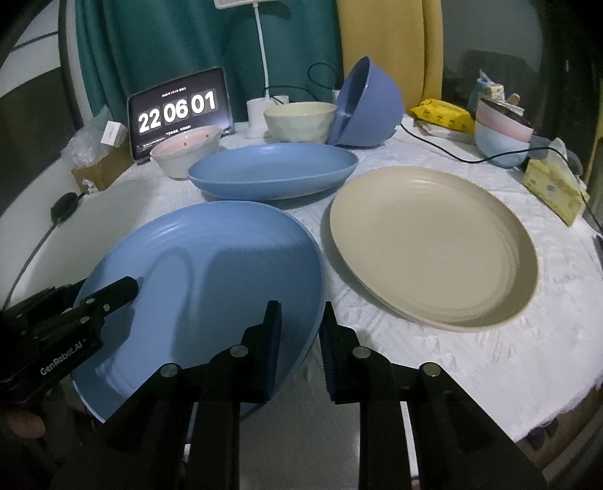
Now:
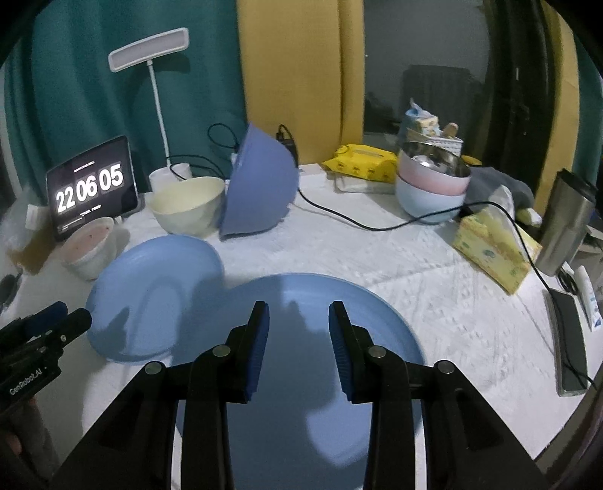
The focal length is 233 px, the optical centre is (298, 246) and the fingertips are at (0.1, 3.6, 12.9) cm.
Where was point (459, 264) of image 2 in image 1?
[529, 195]
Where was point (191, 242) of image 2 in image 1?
[312, 144]
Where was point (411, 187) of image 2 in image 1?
[489, 130]
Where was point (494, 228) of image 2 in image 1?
[554, 168]
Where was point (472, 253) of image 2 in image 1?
[537, 189]
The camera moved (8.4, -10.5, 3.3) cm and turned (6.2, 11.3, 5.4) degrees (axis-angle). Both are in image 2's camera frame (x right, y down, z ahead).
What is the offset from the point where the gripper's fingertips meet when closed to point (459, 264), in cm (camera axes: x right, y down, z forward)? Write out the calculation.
Same point in image 1: (529, 195)
Lens distortion: too large to triangulate
Depth by eye: about 25.4 cm
Right of the camera: about 21.3 cm
Down from the camera: about 2.5 cm
Offset = (right, down, depth) - fingertips = (21.3, 2.5, 25.4) - (0.1, 3.6, 12.9) = (21.2, -1.1, 12.5) cm
Would the fingertips close on that exact spot? no
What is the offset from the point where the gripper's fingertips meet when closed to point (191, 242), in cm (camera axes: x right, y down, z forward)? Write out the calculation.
Same point in image 1: (312, 144)
Lens distortion: too large to triangulate
Depth by eye: about 28.5 cm
Right of the camera: about -14.2 cm
Down from the camera: about -0.5 cm
Offset = (right, down, depth) - fingertips = (-14.2, -0.5, 28.5) - (0.1, 3.6, 12.9) = (-14.3, -4.1, 15.6) cm
Would the fingertips close on that exact spot? no
